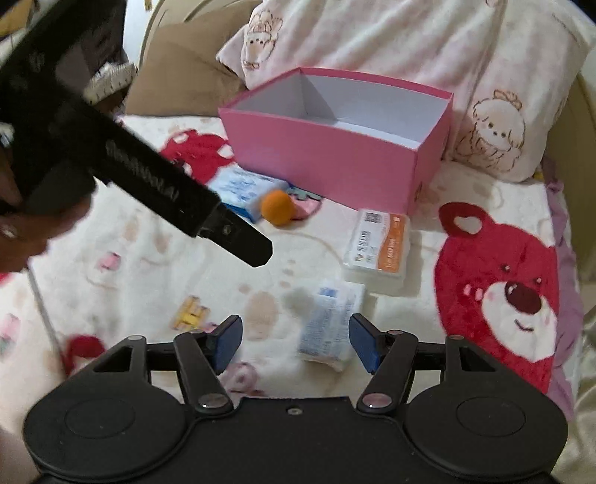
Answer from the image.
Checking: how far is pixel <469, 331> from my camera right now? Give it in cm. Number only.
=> 21.4
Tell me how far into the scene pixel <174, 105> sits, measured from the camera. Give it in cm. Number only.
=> 60.6
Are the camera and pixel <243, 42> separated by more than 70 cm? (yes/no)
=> no
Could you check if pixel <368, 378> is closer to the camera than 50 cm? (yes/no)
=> yes
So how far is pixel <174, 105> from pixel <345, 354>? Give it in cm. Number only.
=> 72.1
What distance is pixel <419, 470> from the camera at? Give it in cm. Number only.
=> 3.6
